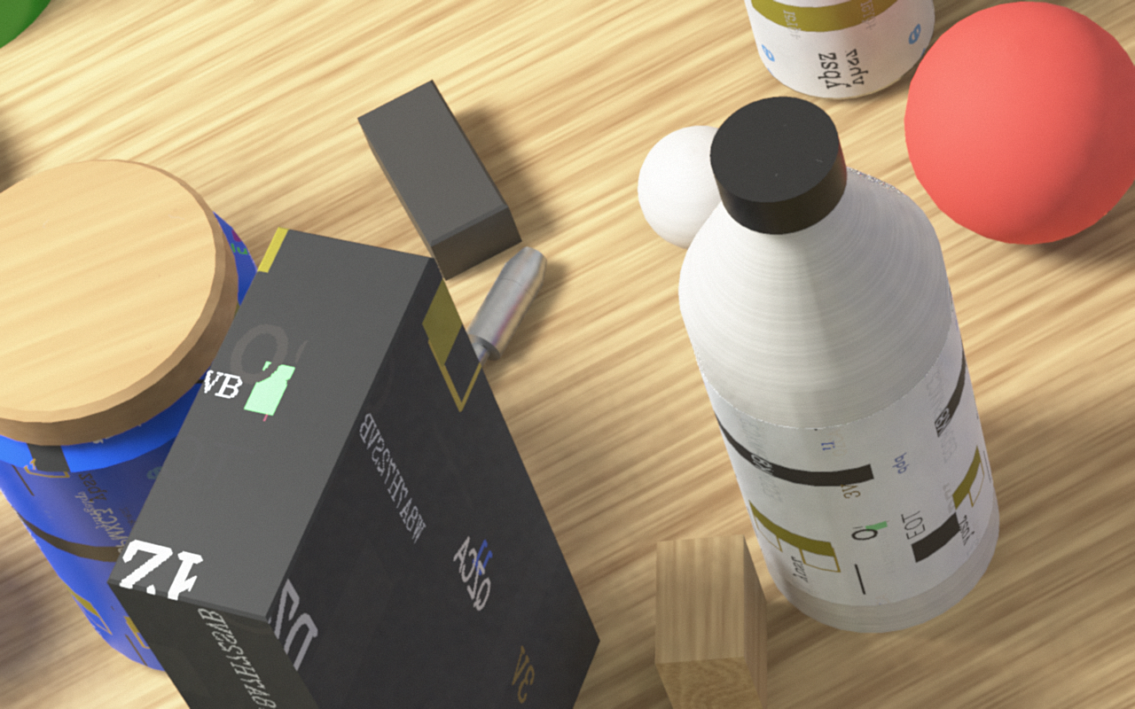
1. Depth to the ball at 1023,122, please. No need to be exact. Say it as you would aloud.
ninety-two centimetres
2. Would the plug at 506,304 be more than 200 centimetres from the camera in this shot? Yes or no?
no
3. How far would I have to move to get from point 438,201 to the box at 351,510 in a straight line? No need to be exact. Say it as you would aloud.
twenty-five centimetres
4. Range to the box at 351,510? No need to be exact. Say it as you would aloud.
seventy-seven centimetres
5. Let me know whether the bottle at 838,376 is farther from the camera than 100 centimetres. Yes or no?
no
